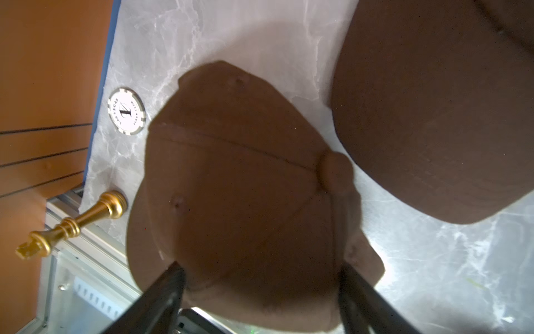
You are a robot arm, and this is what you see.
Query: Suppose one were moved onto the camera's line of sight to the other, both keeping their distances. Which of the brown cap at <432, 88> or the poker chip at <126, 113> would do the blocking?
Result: the brown cap
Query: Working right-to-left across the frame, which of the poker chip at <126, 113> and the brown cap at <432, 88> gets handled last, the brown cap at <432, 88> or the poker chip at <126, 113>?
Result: the poker chip
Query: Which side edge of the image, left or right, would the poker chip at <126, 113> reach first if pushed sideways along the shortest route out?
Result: left
